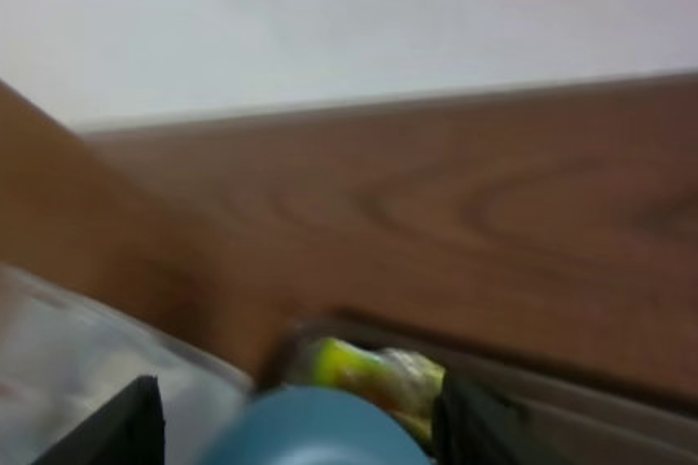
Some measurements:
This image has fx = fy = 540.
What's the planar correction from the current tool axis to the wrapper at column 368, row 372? 4.9 centimetres to the right / 15.3 centimetres down
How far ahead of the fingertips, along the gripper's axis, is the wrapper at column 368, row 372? 19.5 centimetres
